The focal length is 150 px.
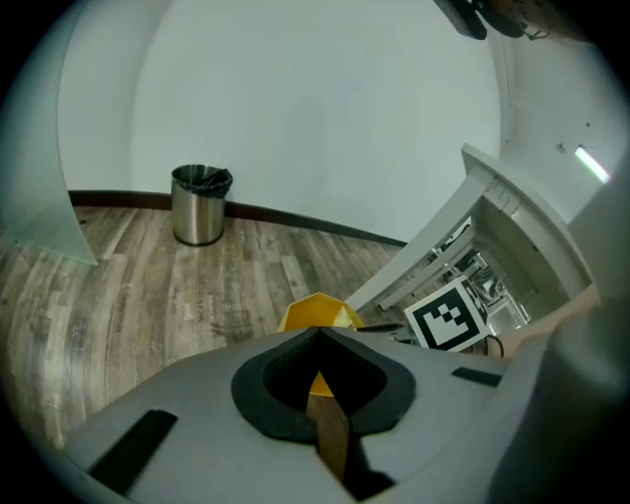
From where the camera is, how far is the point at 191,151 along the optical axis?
0.495 meters

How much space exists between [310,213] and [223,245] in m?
0.607

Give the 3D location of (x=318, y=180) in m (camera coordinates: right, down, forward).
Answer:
(0.017, -0.435, 0.871)

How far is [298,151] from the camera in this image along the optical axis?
704 mm

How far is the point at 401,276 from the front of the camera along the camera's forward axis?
355 mm

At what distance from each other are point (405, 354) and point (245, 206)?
3.023 feet

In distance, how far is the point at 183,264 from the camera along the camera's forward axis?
0.495 metres

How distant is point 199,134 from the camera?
0.462 metres

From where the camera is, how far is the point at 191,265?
513 millimetres

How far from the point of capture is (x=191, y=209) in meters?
0.471

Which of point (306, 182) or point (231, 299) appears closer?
point (231, 299)

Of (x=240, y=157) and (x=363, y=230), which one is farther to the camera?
(x=363, y=230)

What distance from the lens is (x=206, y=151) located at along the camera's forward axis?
0.528m

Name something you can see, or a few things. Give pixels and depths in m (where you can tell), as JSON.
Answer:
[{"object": "thin brown strip", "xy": [329, 429]}, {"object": "can", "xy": [307, 313], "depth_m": 0.369}, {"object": "steel waste bin", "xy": [201, 204], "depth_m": 0.478}]

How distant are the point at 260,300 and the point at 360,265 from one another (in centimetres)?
79.4

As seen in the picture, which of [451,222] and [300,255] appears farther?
[300,255]

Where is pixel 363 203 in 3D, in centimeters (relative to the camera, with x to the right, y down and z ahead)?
(38.6, -38.8, 115.4)

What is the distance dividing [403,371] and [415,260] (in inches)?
13.55
